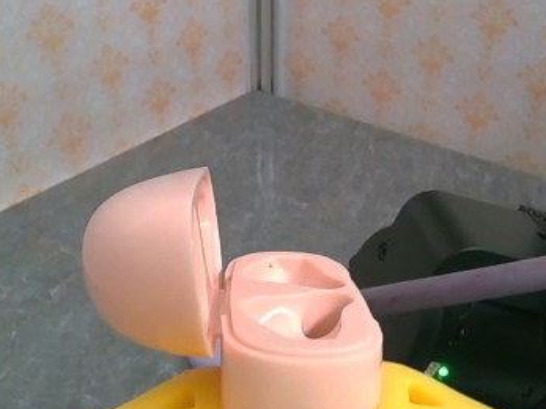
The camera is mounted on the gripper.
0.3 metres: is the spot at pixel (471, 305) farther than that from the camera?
No
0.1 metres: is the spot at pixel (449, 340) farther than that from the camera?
Yes
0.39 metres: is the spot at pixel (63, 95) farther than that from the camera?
Yes
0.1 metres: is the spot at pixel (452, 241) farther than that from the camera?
Yes
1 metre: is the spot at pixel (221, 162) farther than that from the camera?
No
